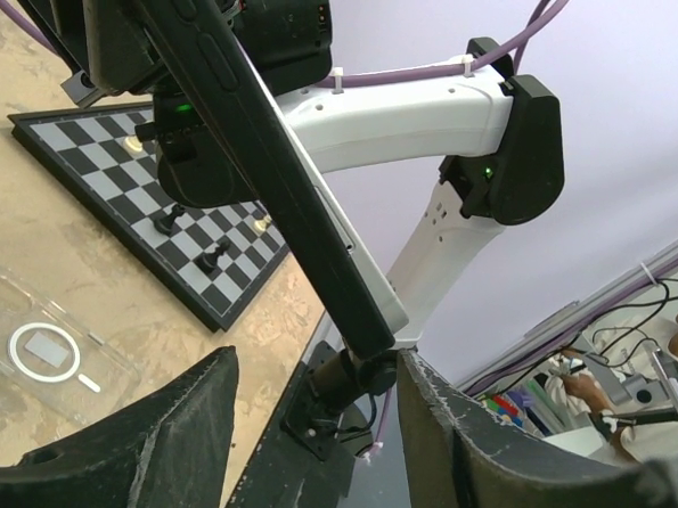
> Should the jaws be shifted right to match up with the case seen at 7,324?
No
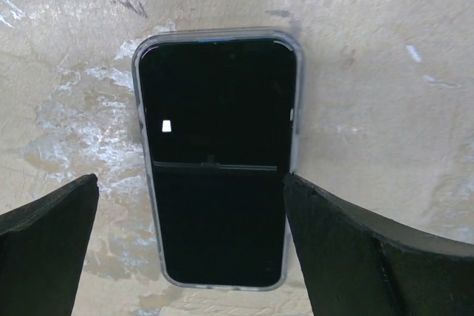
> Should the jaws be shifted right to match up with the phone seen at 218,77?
Yes
